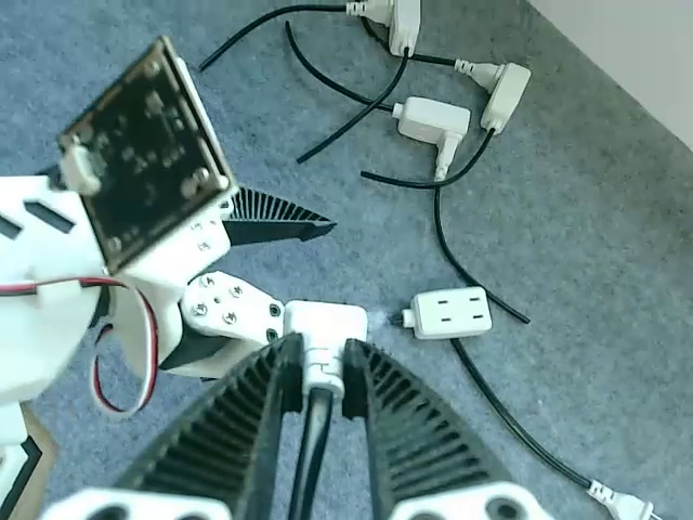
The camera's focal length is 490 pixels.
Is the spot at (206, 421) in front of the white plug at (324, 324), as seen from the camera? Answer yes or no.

Yes.

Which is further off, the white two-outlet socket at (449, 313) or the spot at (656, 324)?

In this photo, of the white two-outlet socket at (449, 313) and the spot at (656, 324), the more distant one is the spot at (656, 324).

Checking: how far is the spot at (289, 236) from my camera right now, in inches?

The spot at (289, 236) has a depth from the camera of 9.3 in.

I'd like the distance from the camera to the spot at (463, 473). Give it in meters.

The z-distance from the camera to the spot at (463, 473) is 0.084 m.

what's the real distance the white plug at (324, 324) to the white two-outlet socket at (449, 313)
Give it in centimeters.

The 3D distance between the white plug at (324, 324) and the white two-outlet socket at (449, 313) comes to 19.3 cm.

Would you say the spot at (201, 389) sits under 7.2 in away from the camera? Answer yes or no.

No.

